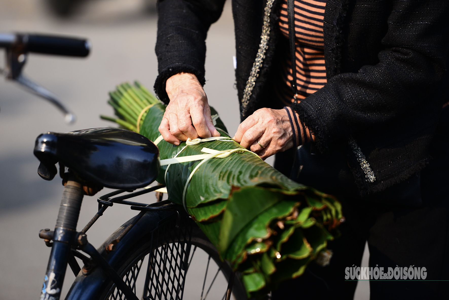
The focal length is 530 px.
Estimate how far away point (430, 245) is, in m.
1.34
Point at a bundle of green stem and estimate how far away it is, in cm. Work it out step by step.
Location: (236, 198)
Opposite edges: (110, 93), (326, 262)
Size in pixels = √((326 − 110)² + (262 − 93)²) = 274 px
True size ≈ 46.5 cm
Distance from the camera = focal length × true size ÷ size in pixels = 530 × 46.5 ÷ 274 = 89.9 cm
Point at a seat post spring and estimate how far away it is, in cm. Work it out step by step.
Location: (70, 206)
Opposite edges: (65, 227), (75, 181)
Size in pixels = √((75 − 65)² + (227 − 181)²) = 47 px
True size ≈ 8.5 cm
Distance from the camera = focal length × true size ÷ size in pixels = 530 × 8.5 ÷ 47 = 95.9 cm
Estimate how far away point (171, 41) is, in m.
1.43
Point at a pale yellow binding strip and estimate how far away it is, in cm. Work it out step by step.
Location: (209, 156)
Opposite edges: (183, 191), (240, 147)
Size in pixels = √((240 − 183)² + (191 − 147)²) = 72 px
True size ≈ 14.9 cm
Distance from the camera = focal length × true size ÷ size in pixels = 530 × 14.9 ÷ 72 = 109.7 cm
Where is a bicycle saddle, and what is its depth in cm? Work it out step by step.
Location: (100, 156)
Opposite edges: (34, 149), (160, 164)
Size in pixels = √((160 − 34)² + (164 − 149)²) = 127 px
True size ≈ 23.4 cm
Distance from the camera = focal length × true size ÷ size in pixels = 530 × 23.4 ÷ 127 = 97.7 cm
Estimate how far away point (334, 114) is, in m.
1.19
